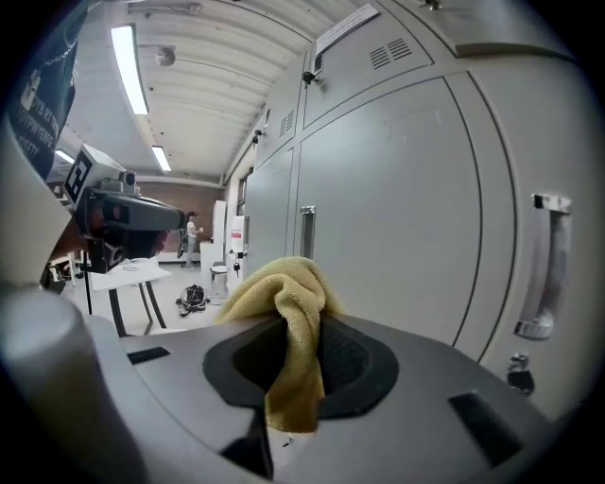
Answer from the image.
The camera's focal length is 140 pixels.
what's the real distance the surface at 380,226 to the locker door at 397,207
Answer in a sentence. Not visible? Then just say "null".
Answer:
I get 2.7 centimeters.
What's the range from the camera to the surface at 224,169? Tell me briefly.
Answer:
Around 373.1 centimeters.
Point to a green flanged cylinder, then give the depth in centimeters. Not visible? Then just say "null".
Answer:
null
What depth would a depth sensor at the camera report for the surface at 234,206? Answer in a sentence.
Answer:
Its depth is about 377.8 centimeters.
